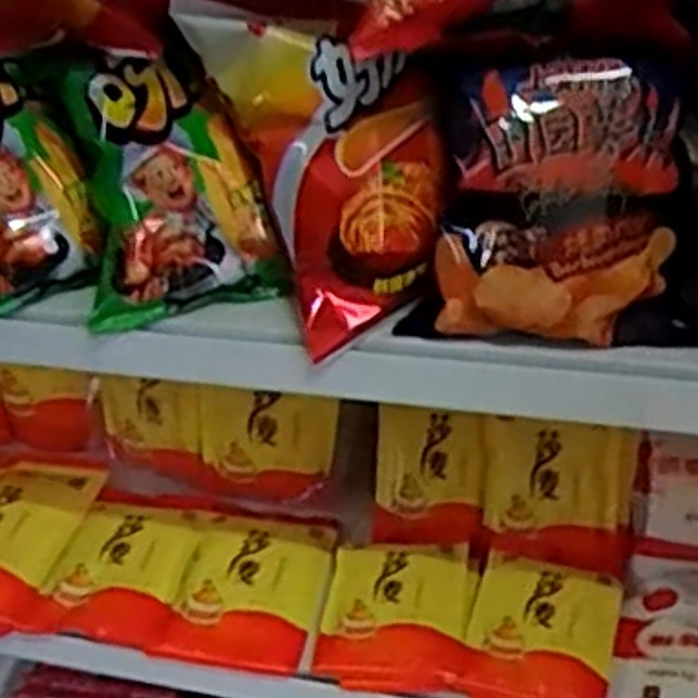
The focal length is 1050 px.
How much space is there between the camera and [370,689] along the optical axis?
0.745 m

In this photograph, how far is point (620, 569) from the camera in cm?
81.2

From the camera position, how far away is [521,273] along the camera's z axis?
54.1 centimetres

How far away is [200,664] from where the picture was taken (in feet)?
2.543

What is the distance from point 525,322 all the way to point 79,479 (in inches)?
22.30

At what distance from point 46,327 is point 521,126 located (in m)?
0.306

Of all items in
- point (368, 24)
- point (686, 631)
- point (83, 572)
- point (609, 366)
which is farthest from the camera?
point (83, 572)

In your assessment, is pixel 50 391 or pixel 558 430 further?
pixel 50 391

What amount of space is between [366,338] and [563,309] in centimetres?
11.0

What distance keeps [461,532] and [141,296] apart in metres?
0.353

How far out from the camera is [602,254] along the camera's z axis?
53.7 cm

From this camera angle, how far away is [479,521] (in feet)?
2.747

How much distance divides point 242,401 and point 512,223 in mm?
400

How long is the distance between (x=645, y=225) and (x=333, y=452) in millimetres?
406

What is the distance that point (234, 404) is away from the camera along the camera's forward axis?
0.886m

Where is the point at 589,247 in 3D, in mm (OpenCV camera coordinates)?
(119, -50, 533)

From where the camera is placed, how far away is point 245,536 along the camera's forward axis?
880mm

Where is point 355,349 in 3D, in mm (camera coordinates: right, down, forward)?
(3, 1, 586)

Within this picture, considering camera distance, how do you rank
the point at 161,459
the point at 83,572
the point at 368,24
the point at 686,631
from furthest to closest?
the point at 161,459 > the point at 83,572 > the point at 686,631 > the point at 368,24

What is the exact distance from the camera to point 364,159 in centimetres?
56.3

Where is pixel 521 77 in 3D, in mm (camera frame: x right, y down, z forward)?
(85, -134, 536)

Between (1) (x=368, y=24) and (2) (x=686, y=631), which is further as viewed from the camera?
(2) (x=686, y=631)

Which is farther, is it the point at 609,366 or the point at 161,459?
the point at 161,459
